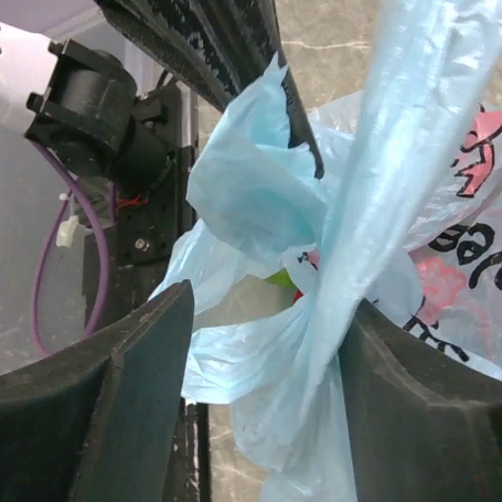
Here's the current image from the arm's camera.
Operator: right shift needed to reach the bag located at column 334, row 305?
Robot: Yes.
